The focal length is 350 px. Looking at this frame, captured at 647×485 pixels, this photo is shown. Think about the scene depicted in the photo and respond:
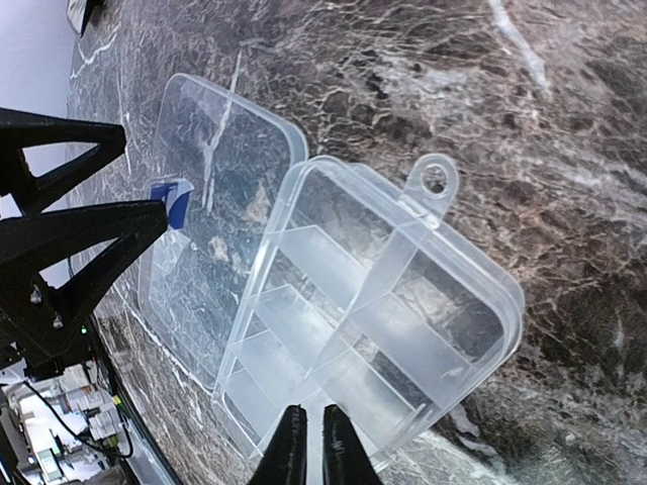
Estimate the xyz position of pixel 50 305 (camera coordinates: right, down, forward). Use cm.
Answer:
(-10.1, 2.4, 10.5)

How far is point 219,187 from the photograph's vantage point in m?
0.14

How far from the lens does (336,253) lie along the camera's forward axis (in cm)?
10.0

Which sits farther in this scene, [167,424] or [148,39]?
[167,424]

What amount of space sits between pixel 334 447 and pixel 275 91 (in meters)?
0.11

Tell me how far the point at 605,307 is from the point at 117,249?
160 millimetres

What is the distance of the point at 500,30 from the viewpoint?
0.06 meters

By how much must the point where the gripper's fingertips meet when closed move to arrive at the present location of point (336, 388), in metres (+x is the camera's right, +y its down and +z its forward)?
(0.007, -0.003, 0.017)

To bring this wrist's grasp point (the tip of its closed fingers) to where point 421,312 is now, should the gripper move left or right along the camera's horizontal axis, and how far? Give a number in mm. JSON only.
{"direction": "right", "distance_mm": 27}

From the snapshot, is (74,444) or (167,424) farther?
(74,444)

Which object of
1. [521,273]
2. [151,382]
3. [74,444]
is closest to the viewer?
[521,273]

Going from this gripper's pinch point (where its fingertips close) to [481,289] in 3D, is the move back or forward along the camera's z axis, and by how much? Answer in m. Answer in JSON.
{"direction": "back", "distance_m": 0.021}

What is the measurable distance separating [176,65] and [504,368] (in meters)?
0.19

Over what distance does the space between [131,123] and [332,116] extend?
0.18 meters

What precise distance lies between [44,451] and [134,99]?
12.832ft

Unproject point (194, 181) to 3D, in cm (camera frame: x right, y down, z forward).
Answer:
(-5.6, -2.9, 15.4)

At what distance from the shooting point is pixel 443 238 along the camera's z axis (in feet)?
0.26

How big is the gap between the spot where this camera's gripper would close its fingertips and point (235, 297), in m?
0.07

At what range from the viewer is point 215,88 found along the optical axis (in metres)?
0.13

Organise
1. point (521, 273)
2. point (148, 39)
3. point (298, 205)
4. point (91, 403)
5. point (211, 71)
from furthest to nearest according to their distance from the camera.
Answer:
point (91, 403)
point (148, 39)
point (211, 71)
point (298, 205)
point (521, 273)

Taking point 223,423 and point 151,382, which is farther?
point 151,382

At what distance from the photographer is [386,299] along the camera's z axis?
0.09 m

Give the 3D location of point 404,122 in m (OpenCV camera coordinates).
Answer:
(0.023, -0.030, 0.080)

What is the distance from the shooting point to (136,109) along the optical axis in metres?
0.20

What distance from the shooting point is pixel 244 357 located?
14.7 cm

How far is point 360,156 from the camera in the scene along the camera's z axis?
91mm

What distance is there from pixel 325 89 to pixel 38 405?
13.451 ft
